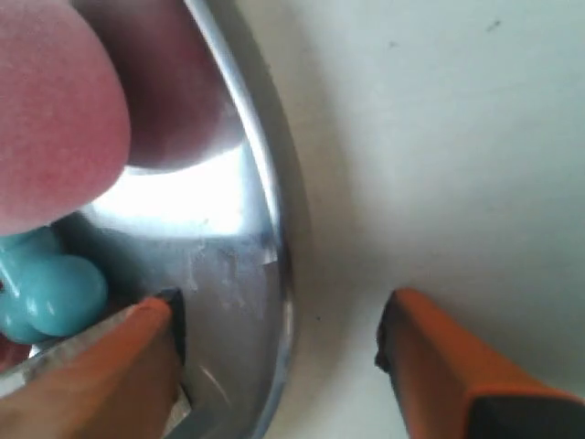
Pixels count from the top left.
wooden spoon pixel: Not visible
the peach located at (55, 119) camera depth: 4 in
